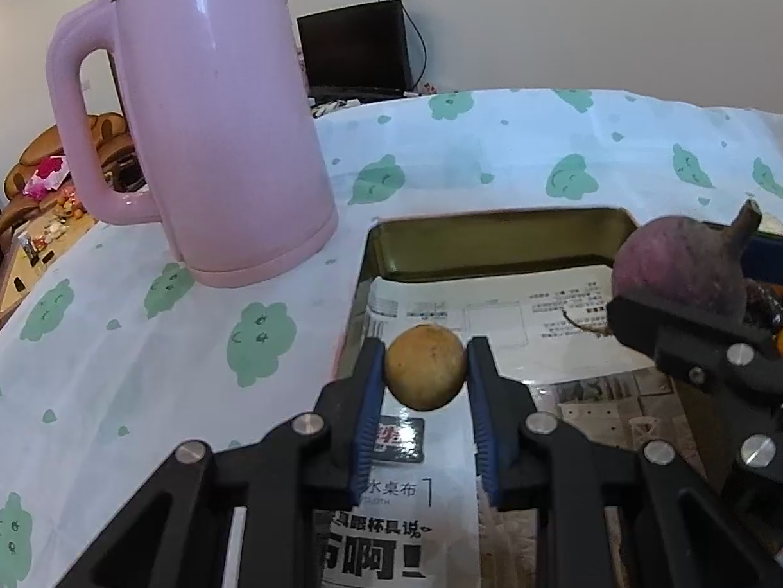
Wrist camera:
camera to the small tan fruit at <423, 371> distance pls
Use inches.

Roughly 4.0 inches.

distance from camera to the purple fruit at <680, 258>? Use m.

It's roughly 0.098 metres from the lens.

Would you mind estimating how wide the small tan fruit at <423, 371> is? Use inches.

Approximately 0.9 inches.

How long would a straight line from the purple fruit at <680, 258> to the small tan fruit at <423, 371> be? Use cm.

Close to 8.1 centimetres.

